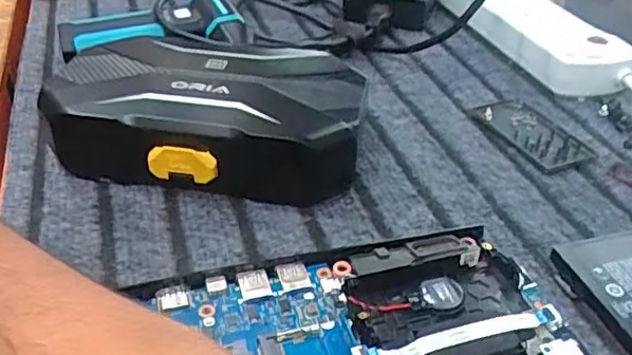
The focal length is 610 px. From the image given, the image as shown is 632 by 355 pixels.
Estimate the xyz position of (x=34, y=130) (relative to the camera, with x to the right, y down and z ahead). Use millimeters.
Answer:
(-184, -31, 401)

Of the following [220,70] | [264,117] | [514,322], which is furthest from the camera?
[220,70]

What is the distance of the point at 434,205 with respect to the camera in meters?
0.352

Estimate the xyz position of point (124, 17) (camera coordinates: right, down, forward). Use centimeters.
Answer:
(-14.7, -12.3, 47.1)

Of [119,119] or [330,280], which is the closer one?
[330,280]

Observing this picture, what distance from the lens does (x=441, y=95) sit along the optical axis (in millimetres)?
452

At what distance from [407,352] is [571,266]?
108 millimetres

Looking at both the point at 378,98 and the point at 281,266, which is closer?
the point at 281,266

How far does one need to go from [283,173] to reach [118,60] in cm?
13.2

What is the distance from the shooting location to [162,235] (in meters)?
0.326

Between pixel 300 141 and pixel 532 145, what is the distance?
161 millimetres

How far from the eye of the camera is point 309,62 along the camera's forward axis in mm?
382

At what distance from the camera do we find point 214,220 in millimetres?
332

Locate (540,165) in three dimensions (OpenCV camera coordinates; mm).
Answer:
(139, -8, 379)

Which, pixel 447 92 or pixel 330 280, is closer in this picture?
pixel 330 280

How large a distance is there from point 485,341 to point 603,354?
58 millimetres

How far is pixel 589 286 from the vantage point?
11.62 inches

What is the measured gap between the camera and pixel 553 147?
0.393m

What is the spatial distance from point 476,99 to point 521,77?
0.052m

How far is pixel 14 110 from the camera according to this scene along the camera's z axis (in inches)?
16.80

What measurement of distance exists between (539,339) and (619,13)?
4.454 feet

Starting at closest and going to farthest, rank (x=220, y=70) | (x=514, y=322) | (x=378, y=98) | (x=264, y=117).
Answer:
(x=514, y=322)
(x=264, y=117)
(x=220, y=70)
(x=378, y=98)

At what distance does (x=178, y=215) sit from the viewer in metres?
0.337
